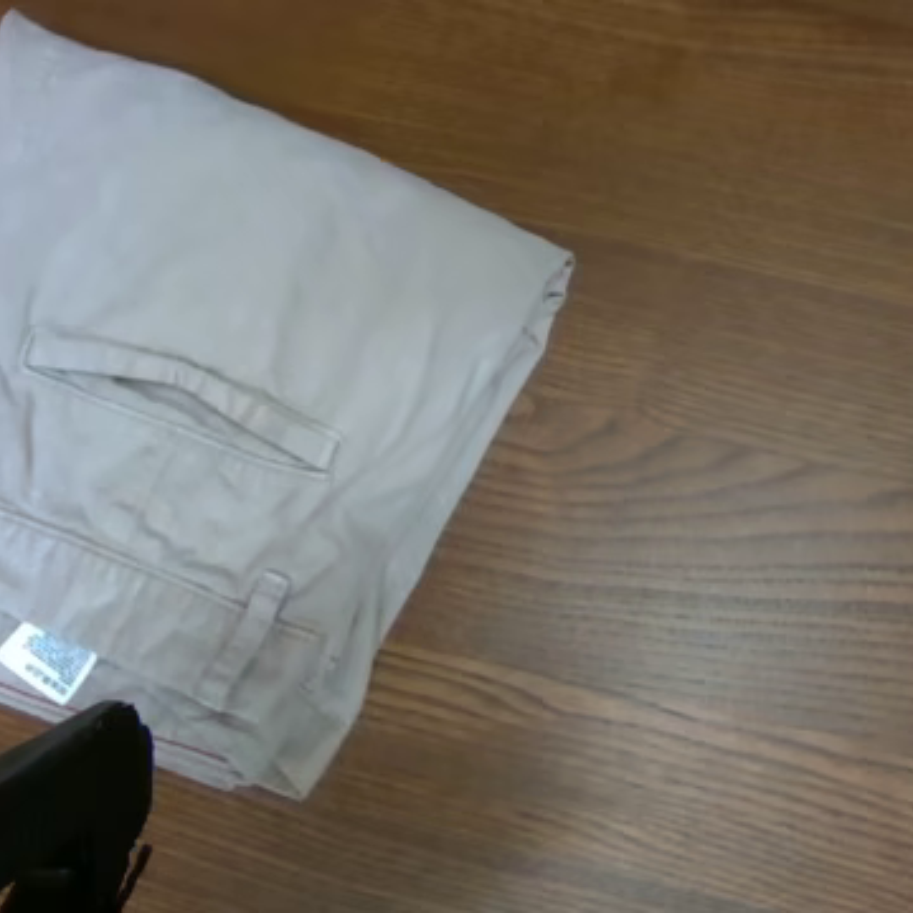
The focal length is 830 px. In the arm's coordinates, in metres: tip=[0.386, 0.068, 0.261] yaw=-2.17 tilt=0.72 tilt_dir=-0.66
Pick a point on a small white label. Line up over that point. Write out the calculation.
Small white label: at (39, 655)
Going straight down, the gripper lands at: (506, 696)
Gap right in the picture ≈ -0.185 m
Gap up in the picture ≈ 0.013 m
Picture right, in the arm's axes = (cos(yaw), sin(yaw)) = (cos(-2.17), sin(-2.17)) = (-0.564, -0.826)
Picture up, in the arm's axes = (-sin(yaw), cos(yaw)) = (0.826, -0.564)
Move = gap right × picture right + gap up × picture up = -0.185 × (-0.564, -0.826) + 0.013 × (0.826, -0.564) = (0.115, 0.145) m
New position = tip + move = (0.386, 0.068) + (0.115, 0.145) = (0.501, 0.213) m
Distance to move = √(0.115² + 0.145²) = 0.185 m
Lined up before the move (within 0.02 m)? 0.185 ≥ 0.02, so no
